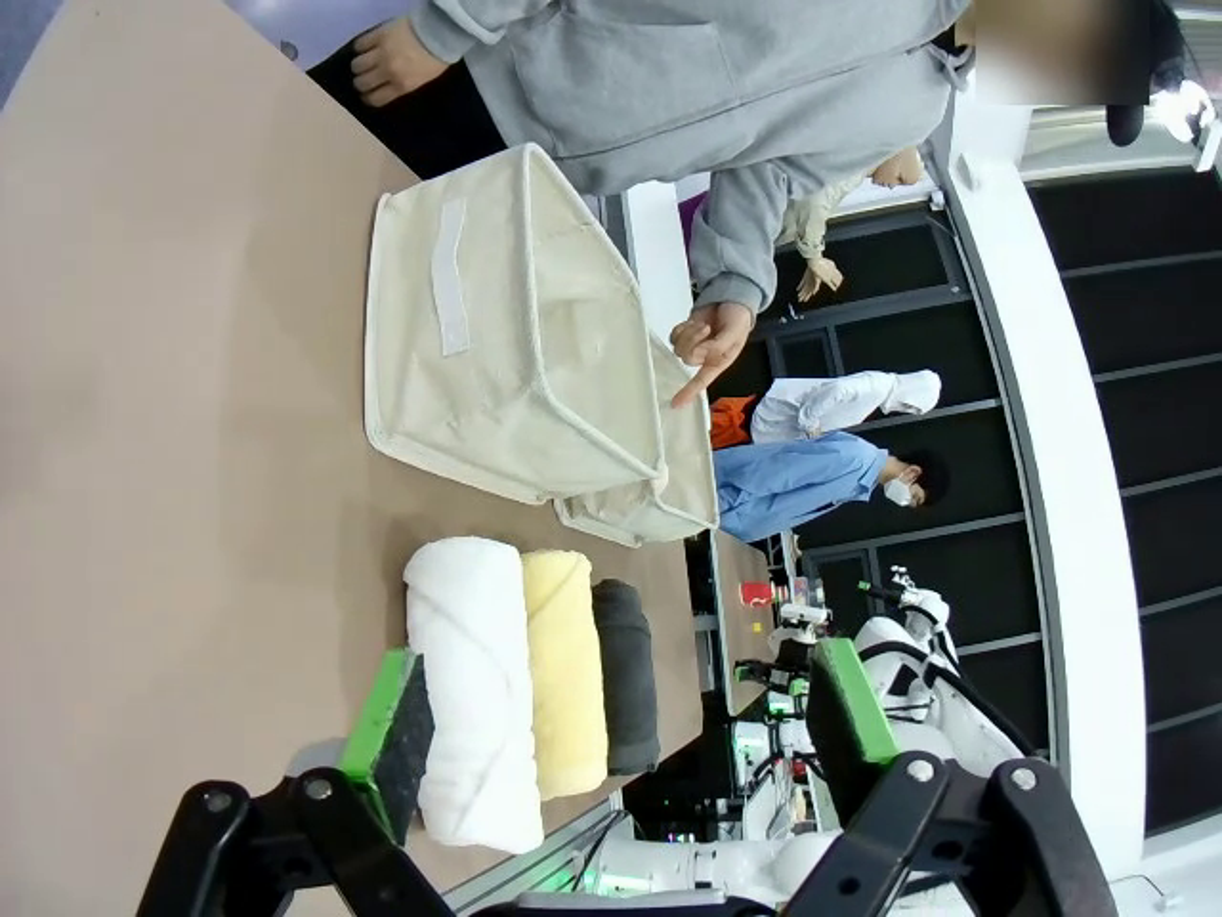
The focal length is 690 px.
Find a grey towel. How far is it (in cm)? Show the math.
Pixel: (631, 696)
Endpoints: (618, 580), (635, 772)
Size in the image = √((635 − 618)² + (772 − 580)²) = 193 px
Actual size ≈ 20.9 cm
Depth = focal length × actual size ÷ size in the image = 690 × 20.9 ÷ 193 = 74.7 cm
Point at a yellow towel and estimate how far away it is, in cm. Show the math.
Pixel: (566, 667)
Endpoints: (558, 551), (574, 793)
Size in the image = √((574 − 558)² + (793 − 551)²) = 243 px
Actual size ≈ 20.8 cm
Depth = focal length × actual size ÷ size in the image = 690 × 20.8 ÷ 243 = 59.1 cm
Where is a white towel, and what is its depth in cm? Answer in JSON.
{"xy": [464, 581], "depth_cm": 44.1}
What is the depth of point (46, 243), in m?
0.231
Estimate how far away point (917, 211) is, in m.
4.057
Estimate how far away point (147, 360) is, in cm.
29.0
